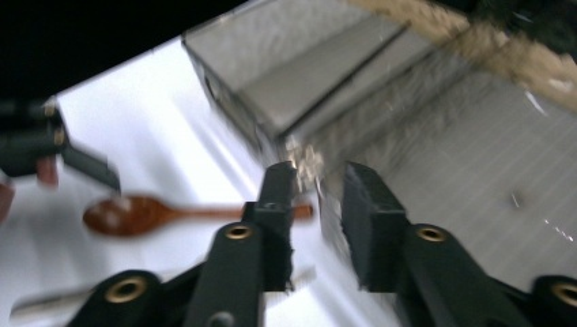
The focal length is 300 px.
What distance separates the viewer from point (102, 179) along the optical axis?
19.2cm

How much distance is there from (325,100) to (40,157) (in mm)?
231

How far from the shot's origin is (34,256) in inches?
9.50

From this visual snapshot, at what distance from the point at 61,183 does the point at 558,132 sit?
0.446 m

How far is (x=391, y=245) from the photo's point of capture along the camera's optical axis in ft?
0.253

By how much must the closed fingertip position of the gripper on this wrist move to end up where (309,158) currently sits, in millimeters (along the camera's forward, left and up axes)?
(83, -5, 10)

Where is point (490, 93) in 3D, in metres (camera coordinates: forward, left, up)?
(0.277, -0.191, 0.066)

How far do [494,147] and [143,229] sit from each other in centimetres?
29.3

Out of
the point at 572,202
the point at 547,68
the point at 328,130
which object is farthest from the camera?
the point at 547,68

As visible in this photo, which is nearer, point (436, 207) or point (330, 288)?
point (330, 288)

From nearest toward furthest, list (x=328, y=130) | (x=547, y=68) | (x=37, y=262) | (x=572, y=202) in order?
1. (x=328, y=130)
2. (x=572, y=202)
3. (x=37, y=262)
4. (x=547, y=68)

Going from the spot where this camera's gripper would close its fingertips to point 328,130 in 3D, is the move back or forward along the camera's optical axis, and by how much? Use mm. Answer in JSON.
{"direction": "forward", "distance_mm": 76}

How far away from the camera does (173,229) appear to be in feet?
0.786

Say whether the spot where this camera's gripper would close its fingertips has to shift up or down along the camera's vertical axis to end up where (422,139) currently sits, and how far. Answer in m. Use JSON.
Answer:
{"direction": "up", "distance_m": 0.027}

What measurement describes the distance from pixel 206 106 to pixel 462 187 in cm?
25.1

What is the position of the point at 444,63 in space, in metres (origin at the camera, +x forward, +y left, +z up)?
(0.231, -0.123, 0.079)

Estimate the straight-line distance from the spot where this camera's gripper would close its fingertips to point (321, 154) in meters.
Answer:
0.090

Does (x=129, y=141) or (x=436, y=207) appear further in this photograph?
(x=129, y=141)

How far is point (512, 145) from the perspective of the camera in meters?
0.244

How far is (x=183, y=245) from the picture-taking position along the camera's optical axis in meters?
0.231

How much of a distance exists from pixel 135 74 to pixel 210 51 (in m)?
0.146

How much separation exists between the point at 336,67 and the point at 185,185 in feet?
0.655

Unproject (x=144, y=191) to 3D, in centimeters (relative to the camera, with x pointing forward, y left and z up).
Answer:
(26.4, 12.8, -2.5)

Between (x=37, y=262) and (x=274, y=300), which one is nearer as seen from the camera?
(x=274, y=300)

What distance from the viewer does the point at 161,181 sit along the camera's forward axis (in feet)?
0.880

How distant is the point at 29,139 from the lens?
7.06 inches

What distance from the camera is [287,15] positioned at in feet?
0.999
